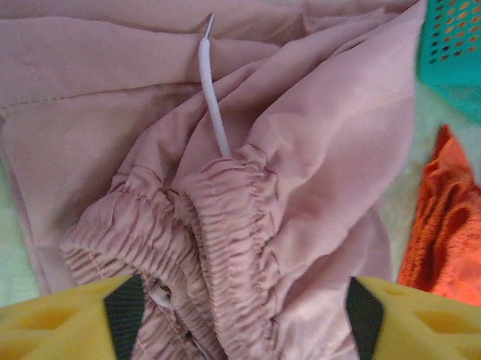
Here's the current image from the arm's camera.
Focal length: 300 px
### Going by the picture, should the teal basket located at 449,44 be shifted right or left to make it more off-centre?
Right

### Moving the teal basket located at 449,44 which way, right or left, would make it less off-centre in the picture?
Left

